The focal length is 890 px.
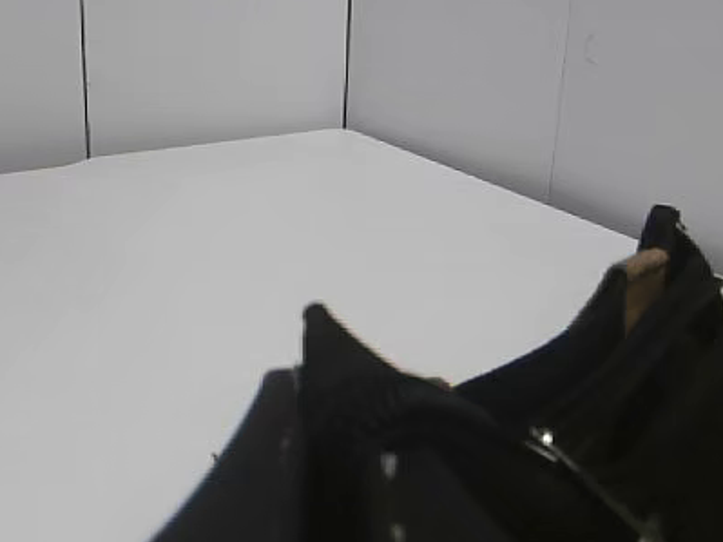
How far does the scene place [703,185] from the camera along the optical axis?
2.298 ft

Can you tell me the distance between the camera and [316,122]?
1.028m

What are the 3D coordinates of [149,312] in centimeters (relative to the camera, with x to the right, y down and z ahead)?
(-13.6, 2.7, 56.8)

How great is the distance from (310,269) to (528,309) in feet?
0.516

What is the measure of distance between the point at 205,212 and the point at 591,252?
320 mm

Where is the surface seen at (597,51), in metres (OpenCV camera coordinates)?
(0.198, -0.185, 0.751)

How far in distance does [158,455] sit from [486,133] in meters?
0.549

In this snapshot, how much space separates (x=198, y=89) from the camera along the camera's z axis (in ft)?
3.004

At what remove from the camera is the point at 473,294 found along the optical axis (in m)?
0.619

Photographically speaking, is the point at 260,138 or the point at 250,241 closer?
the point at 250,241

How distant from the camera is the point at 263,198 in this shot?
807mm

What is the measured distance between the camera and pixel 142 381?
48.6cm

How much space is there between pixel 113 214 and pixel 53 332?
0.224 m

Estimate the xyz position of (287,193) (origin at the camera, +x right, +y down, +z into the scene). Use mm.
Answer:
(-70, -73, 828)

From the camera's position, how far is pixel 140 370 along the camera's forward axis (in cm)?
49.7

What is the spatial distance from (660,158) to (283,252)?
0.312 m

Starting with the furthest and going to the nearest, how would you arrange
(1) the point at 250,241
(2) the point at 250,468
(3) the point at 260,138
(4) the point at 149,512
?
(3) the point at 260,138 > (1) the point at 250,241 > (4) the point at 149,512 > (2) the point at 250,468

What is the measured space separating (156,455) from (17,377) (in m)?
0.114

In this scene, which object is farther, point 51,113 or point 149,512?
point 51,113

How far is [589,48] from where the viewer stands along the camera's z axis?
0.755 m

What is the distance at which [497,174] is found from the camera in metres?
0.871

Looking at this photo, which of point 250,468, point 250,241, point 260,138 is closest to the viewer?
point 250,468

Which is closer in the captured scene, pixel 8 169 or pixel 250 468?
pixel 250 468
